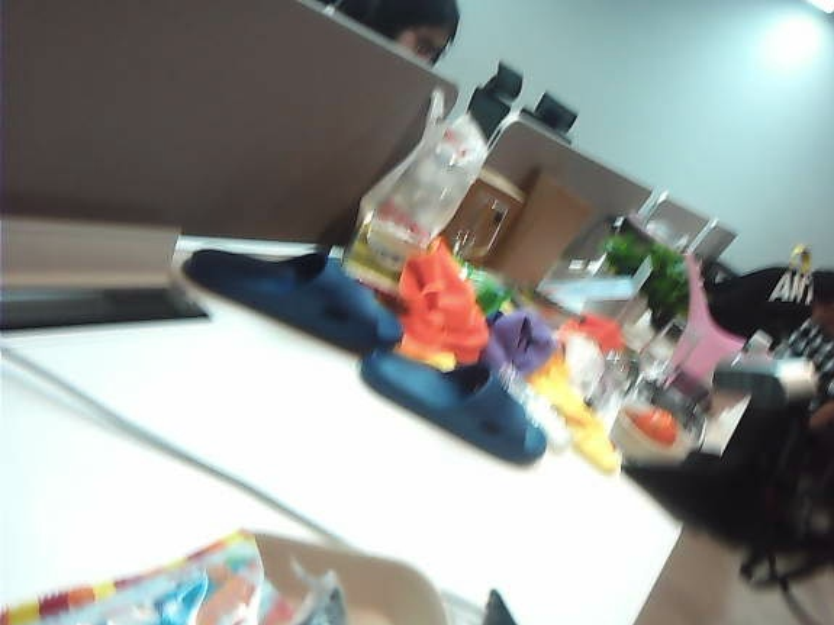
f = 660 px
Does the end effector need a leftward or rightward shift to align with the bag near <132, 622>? Left.
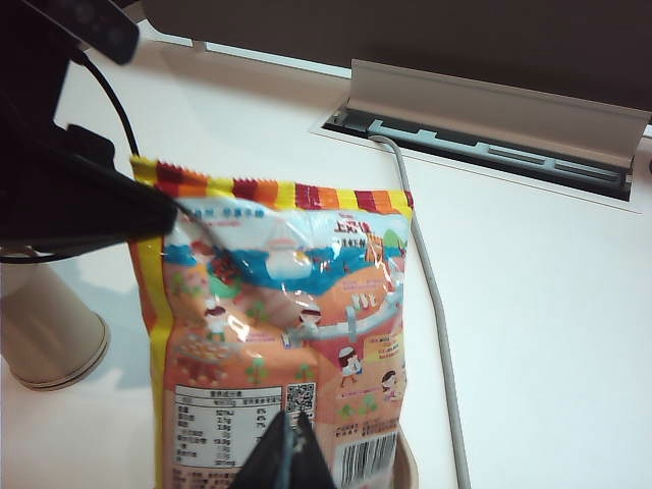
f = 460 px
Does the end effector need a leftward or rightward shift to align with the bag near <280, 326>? Left.
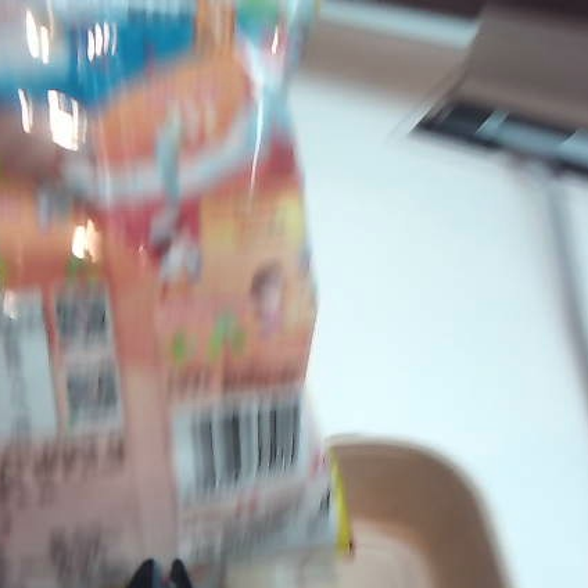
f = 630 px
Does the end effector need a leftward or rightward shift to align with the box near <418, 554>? Right.
